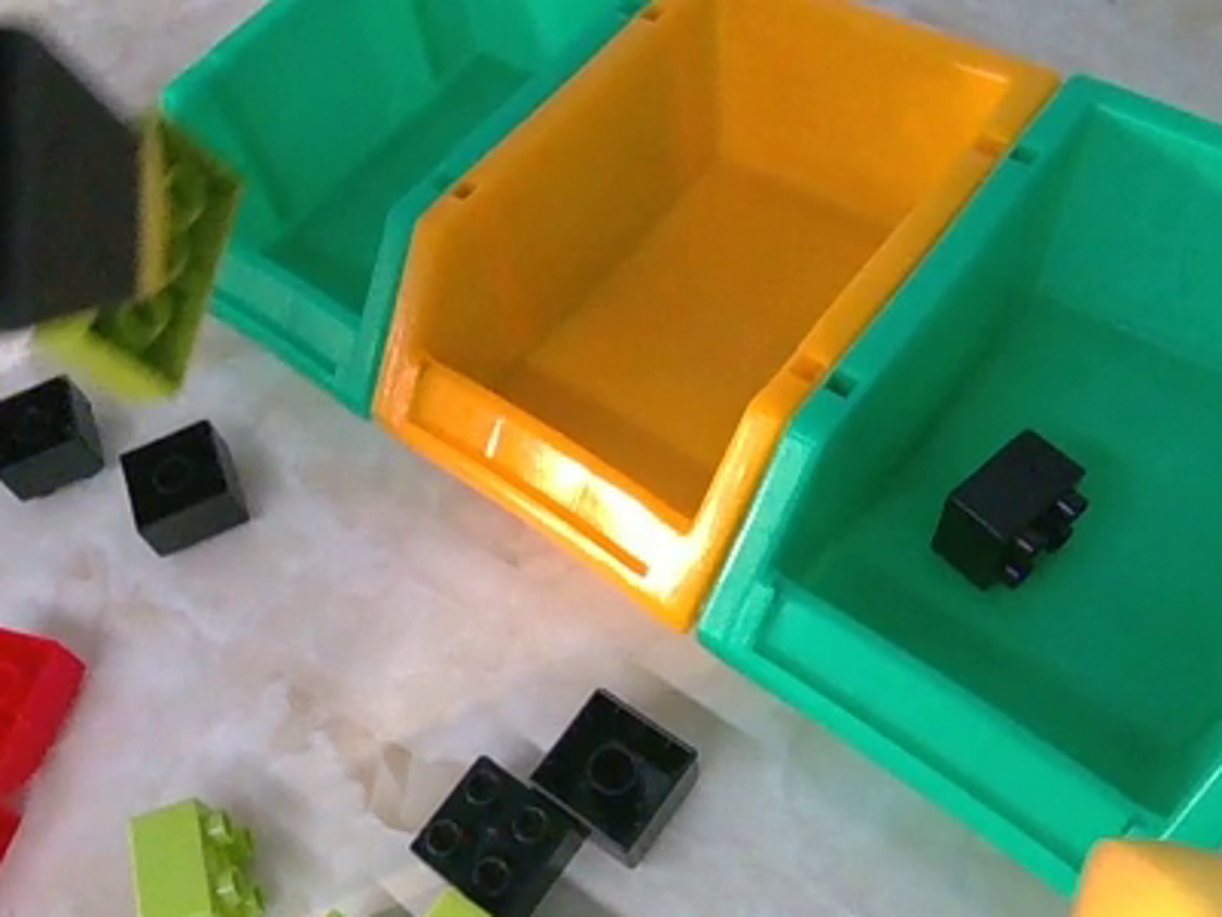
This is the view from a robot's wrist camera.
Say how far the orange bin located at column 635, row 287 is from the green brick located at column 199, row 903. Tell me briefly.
approx 9.4 in
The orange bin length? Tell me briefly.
7.2 in end to end.
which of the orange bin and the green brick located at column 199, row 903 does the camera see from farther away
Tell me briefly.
The orange bin, it's more distant.
